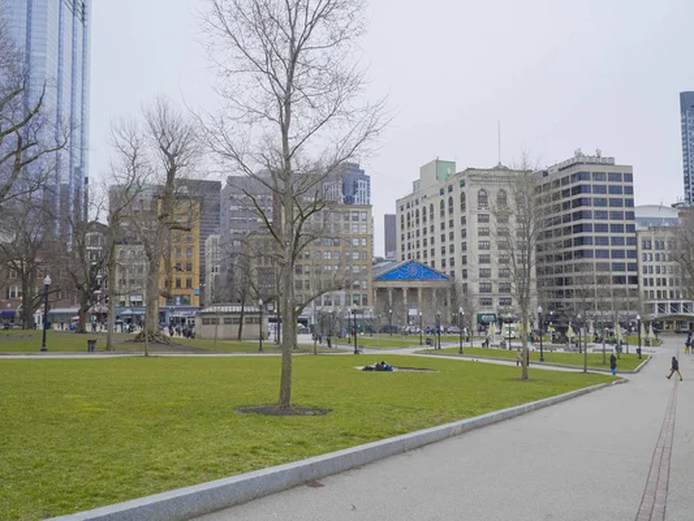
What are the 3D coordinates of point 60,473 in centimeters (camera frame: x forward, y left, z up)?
(715, 326, -242)

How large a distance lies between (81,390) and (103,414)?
15.2 ft

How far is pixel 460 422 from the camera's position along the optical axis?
12.7 m

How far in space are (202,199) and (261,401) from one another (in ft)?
94.3

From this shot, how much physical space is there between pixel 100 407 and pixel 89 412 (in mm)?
815

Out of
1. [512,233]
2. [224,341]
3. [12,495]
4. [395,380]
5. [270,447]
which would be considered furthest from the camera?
[224,341]

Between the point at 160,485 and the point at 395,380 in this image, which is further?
the point at 395,380

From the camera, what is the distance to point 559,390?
77.6 feet

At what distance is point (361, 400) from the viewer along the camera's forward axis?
52.7 feet

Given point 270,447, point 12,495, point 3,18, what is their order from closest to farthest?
point 12,495 < point 270,447 < point 3,18

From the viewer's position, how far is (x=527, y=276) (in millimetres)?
29870

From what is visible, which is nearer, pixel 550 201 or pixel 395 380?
pixel 395 380

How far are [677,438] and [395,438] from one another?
273 inches

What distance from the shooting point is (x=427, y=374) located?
28.2 meters

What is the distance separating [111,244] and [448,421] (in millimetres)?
30501

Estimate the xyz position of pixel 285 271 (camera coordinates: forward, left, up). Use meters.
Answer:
(13.70, 1.33, -0.24)

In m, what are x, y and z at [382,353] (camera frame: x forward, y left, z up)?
(50.35, -2.82, -7.45)

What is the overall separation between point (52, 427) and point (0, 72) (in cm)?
2579

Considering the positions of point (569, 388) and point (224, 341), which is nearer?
point (569, 388)

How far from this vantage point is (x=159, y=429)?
1038 cm

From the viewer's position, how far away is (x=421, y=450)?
10621mm

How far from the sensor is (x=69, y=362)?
27213 mm

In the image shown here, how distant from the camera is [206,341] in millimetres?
54494
